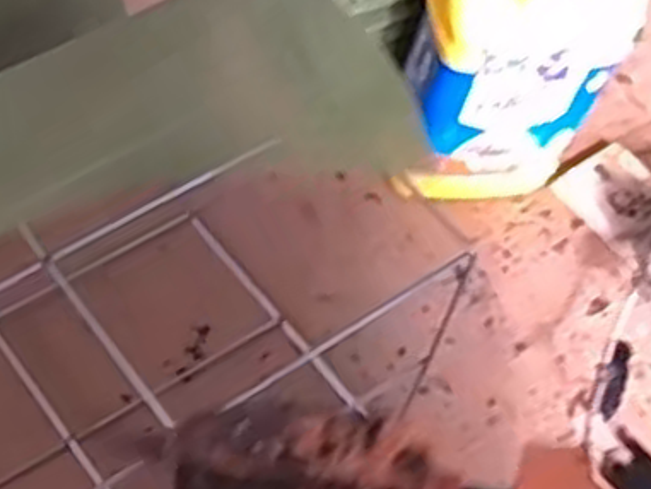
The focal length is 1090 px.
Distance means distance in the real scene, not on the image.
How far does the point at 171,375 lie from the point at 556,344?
321mm

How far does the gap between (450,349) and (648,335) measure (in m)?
0.165

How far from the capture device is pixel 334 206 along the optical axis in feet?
3.205

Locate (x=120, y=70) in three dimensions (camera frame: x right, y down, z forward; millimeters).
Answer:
(-163, -138, 869)

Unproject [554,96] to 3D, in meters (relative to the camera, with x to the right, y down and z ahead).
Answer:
(0.174, -0.114, 0.917)

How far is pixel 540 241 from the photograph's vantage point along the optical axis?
101.1 centimetres

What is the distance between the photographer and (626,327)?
97.2 cm

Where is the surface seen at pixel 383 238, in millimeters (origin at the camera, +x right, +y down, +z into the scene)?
(48, -4, 984)

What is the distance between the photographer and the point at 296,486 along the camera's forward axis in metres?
0.417

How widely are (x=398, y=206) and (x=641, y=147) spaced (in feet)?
0.806

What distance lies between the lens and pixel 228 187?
0.957 meters

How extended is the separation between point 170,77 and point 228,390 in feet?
0.847

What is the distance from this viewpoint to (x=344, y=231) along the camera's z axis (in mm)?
977

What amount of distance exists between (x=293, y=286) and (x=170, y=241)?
0.368ft

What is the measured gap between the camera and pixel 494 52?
34.30 inches

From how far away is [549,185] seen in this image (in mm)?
1055

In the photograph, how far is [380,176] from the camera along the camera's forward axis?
3.241 ft

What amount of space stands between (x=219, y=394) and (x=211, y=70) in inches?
10.37
